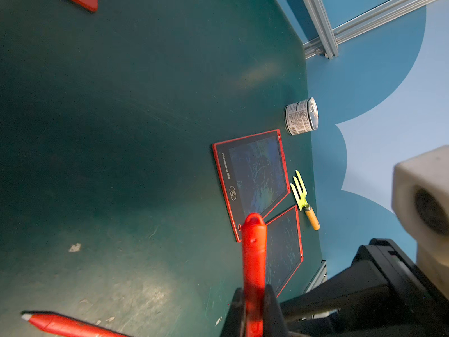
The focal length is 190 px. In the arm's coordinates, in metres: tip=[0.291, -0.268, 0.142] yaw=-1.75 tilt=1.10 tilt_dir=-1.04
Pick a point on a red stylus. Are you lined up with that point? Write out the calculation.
Red stylus: at (254, 228)
Going straight down, the gripper lands at: (132, 258)
Error right in the picture ≈ -0.021 m (measured in the arm's xy plane; from this camera angle, the point appears right of the landing spot)
Error up in the picture ≈ 0.030 m
Picture right, in the arm's axes = (cos(yaw), sin(yaw)) = (cos(-1.75), sin(-1.75)) = (-0.178, -0.984)
Picture up, in the arm's axes = (-sin(yaw), cos(yaw)) = (0.984, -0.178)
Move = error right * picture right + error up * picture up = -0.021 * (-0.178, -0.984) + 0.030 * (0.984, -0.178) = (0.033, 0.015) m
New position = tip + move = (0.291, -0.268) + (0.033, 0.015) = (0.324, -0.253) m
Length of the move = sqrt(0.033^2 + 0.015^2) = 0.036 m
Lined up (within 0.02 m)? 0.036 >= 0.02, so no
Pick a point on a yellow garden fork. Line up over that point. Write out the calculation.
Yellow garden fork: at (301, 200)
Going straight down, the gripper lands at: (132, 258)
Error right in the picture ≈ 0.421 m
Error up in the picture ≈ 0.068 m
Picture right, in the arm's axes = (cos(yaw), sin(yaw)) = (cos(-1.75), sin(-1.75)) = (-0.178, -0.984)
Picture up, in the arm's axes = (-sin(yaw), cos(yaw)) = (0.984, -0.178)
Move = error right * picture right + error up * picture up = 0.421 * (-0.178, -0.984) + 0.068 * (0.984, -0.178) = (-0.008, -0.426) m
New position = tip + move = (0.291, -0.268) + (-0.008, -0.426) = (0.283, -0.694) m
Length of the move = sqrt((-0.008)^2 + (-0.426)^2) = 0.426 m
Lined up before the move (within 0.02 m)? 0.426 >= 0.02, so no
